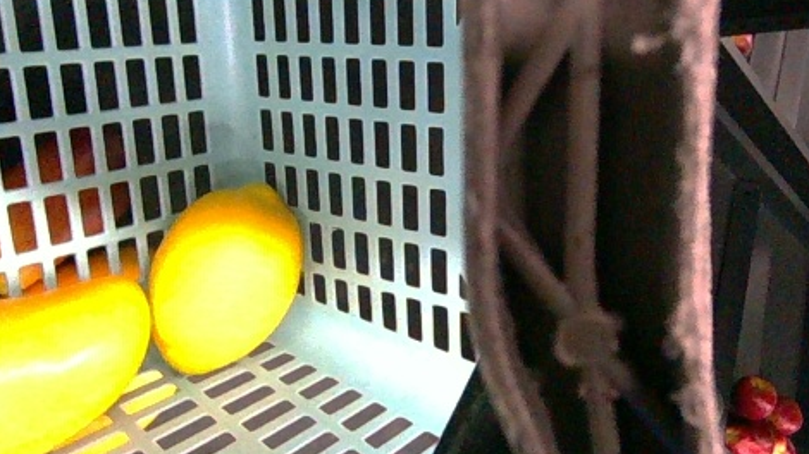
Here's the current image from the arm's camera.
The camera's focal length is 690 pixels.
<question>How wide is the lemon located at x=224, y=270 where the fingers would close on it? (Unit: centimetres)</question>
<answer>Looks like 8.1 centimetres.</answer>
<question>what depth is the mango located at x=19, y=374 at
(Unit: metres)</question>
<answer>About 0.236 metres from the camera.</answer>
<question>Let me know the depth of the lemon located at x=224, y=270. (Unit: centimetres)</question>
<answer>That's 29.3 centimetres.</answer>
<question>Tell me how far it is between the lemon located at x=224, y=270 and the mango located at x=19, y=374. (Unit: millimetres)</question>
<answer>81 millimetres</answer>
